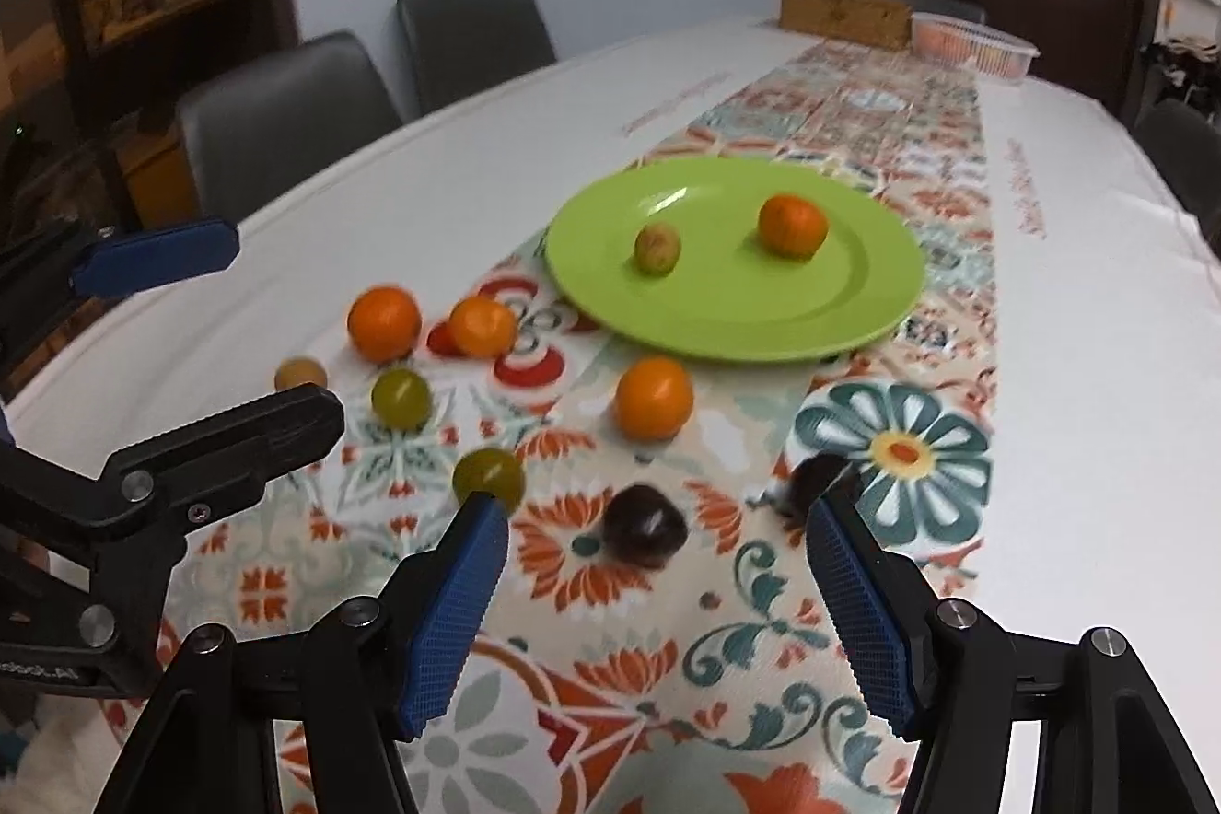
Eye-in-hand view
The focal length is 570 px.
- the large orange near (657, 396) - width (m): 0.031
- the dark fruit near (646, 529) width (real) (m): 0.028
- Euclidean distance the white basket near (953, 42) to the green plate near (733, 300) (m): 0.896
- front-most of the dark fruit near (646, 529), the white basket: dark fruit
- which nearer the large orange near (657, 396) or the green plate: large orange
